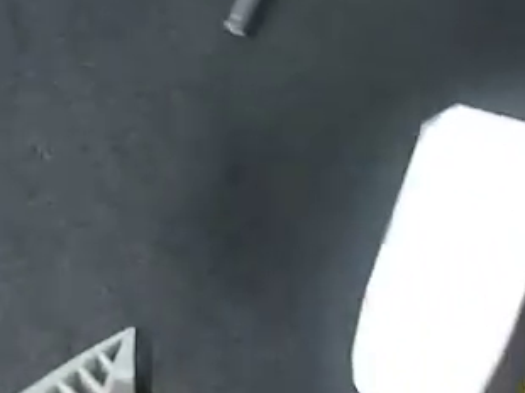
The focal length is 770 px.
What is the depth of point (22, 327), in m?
0.158
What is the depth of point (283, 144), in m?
0.149
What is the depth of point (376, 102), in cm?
14.6
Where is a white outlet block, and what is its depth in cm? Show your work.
Position in the image: (466, 251)
Edges: (377, 257), (521, 308)
Size in the image = √((521 - 377)² + (308 - 257)²) = 153 px
Real size ≈ 2.3 cm
Depth = focal length × real size / size in the image = 770 × 2.3 / 153 = 11.6 cm
